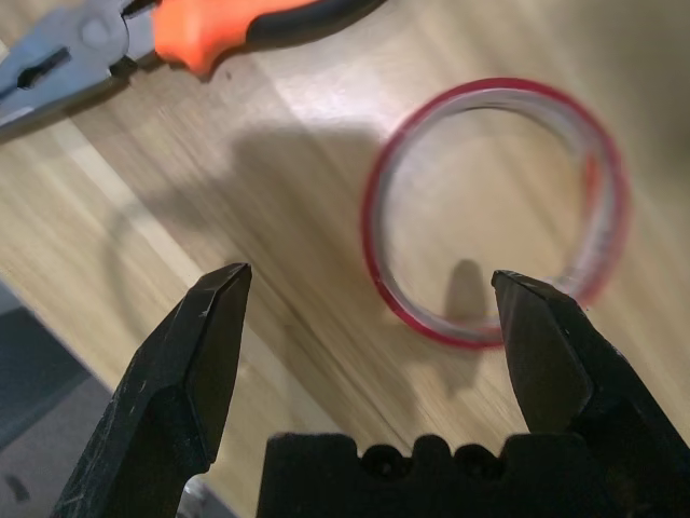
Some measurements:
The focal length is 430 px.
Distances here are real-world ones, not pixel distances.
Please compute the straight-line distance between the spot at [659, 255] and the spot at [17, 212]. 22 centimeters.
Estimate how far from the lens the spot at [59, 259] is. 14 centimeters.
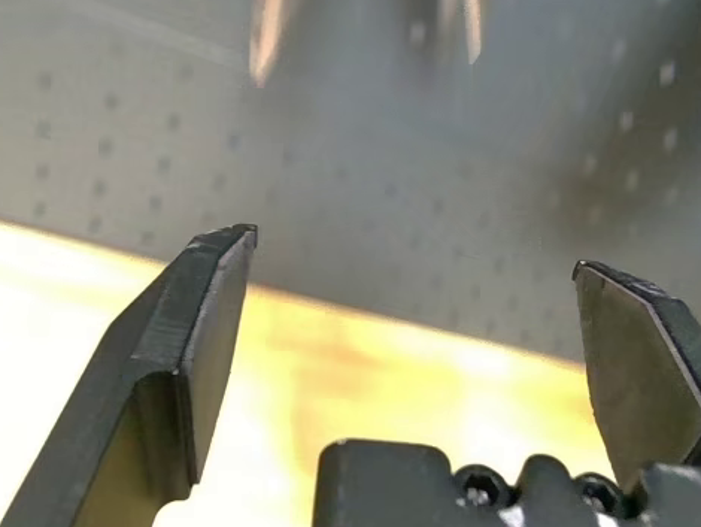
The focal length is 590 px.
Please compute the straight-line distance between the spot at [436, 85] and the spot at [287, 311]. 14 centimeters.
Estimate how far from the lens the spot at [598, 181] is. 26 centimeters.
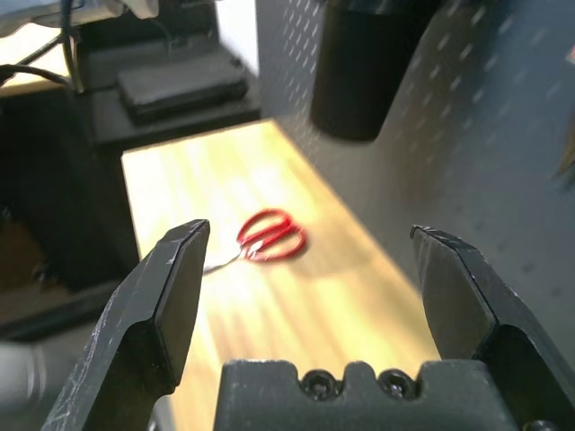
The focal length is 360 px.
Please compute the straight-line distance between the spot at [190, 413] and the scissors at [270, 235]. 23 centimeters.
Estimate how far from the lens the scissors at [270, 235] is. 49 centimeters.
